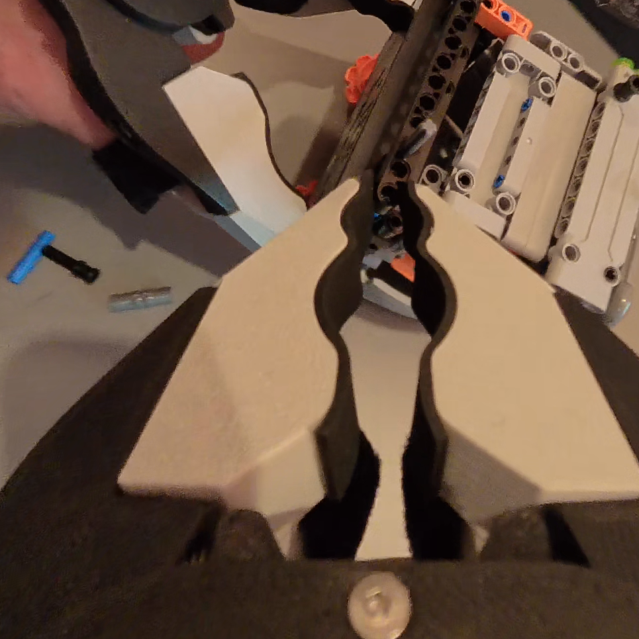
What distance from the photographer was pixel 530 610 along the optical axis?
0.052 metres

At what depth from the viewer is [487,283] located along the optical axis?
9.3cm

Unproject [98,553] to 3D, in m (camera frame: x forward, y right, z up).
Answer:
(0.065, -0.023, -0.024)

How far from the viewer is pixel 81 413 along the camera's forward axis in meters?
0.079

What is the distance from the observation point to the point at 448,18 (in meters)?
0.161

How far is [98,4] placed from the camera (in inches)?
5.00

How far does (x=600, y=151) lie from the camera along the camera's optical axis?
0.163m

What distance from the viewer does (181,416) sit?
0.077 meters

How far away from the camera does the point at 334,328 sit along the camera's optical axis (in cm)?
10.3

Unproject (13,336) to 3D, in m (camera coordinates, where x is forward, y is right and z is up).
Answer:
(0.231, -0.118, -0.003)

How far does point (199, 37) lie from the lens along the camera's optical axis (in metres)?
0.170

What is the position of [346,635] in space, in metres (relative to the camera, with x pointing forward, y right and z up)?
(0.053, 0.003, -0.027)
